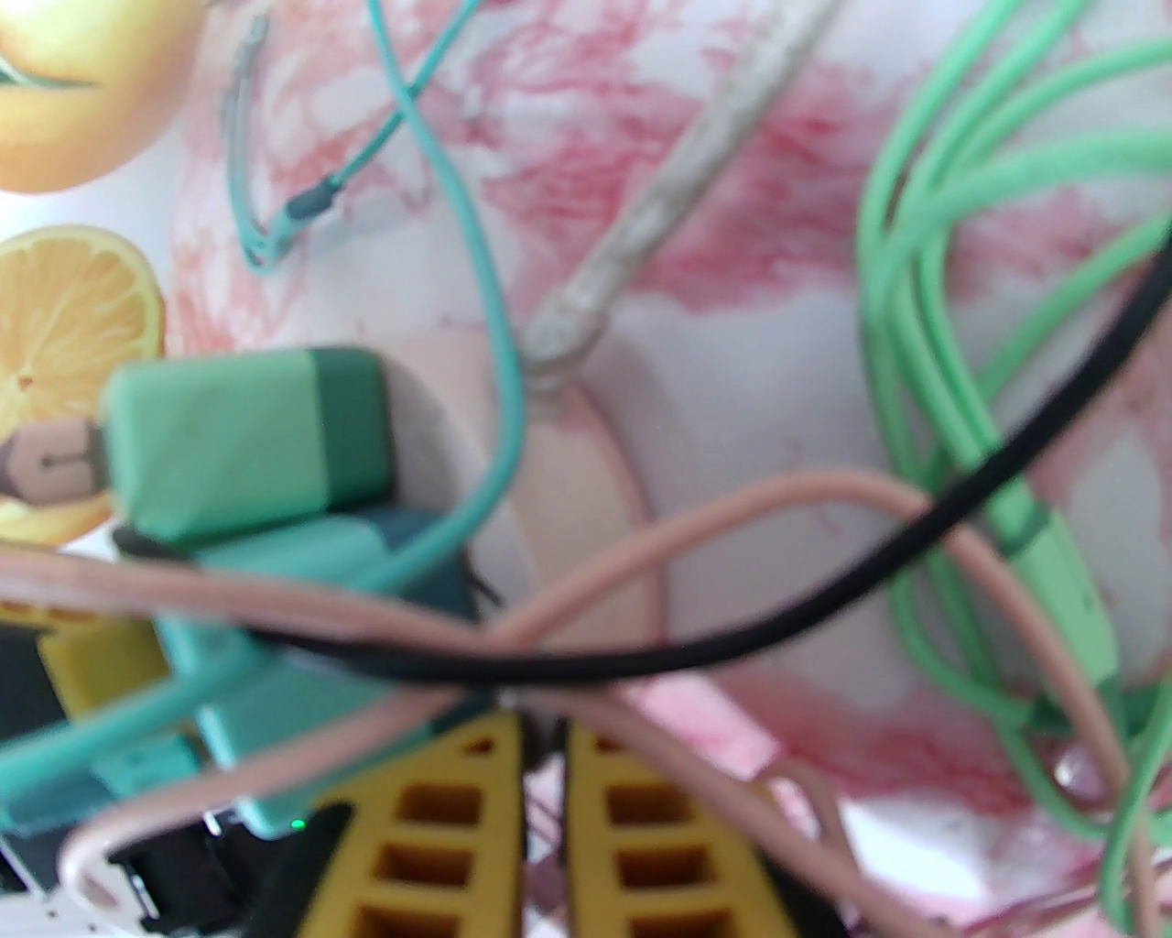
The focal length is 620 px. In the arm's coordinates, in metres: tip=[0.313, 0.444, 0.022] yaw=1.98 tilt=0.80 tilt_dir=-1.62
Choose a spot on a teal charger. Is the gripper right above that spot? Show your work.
Teal charger: at (388, 526)
Where the gripper would land: (653, 688)
Error right in the picture ≈ -0.020 m
Error up in the picture ≈ 0.037 m
Picture right, in the arm's axes = (cos(yaw), sin(yaw)) = (cos(1.98), sin(1.98)) = (-0.398, 0.917)
Picture up, in the arm's axes = (-sin(yaw), cos(yaw)) = (-0.917, -0.398)
Move = error right × picture right + error up × picture up = -0.020 × (-0.398, 0.917) + 0.037 × (-0.917, -0.398) = (-0.026, -0.033) m
Target = tip + move = (0.313, 0.444) + (-0.026, -0.033) = (0.287, 0.411) m
Length of the move = √((-0.026)² + (-0.033)²) = 0.042 m
Lined up (within 0.02 m)? 0.042 ≥ 0.02, so no
